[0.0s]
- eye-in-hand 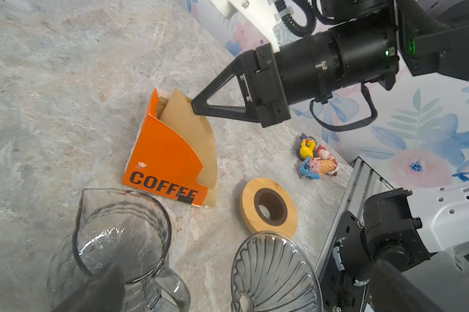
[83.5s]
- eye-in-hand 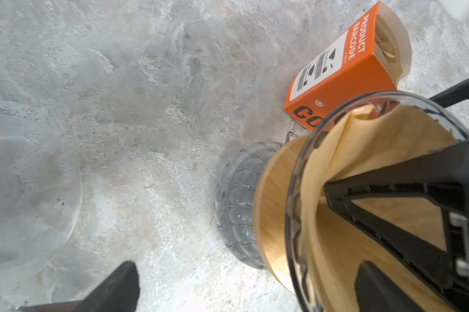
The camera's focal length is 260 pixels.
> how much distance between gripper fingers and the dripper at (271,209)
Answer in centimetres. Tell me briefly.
About 6.0 cm.
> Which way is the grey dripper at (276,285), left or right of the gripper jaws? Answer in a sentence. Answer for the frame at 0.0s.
I'm going with right.
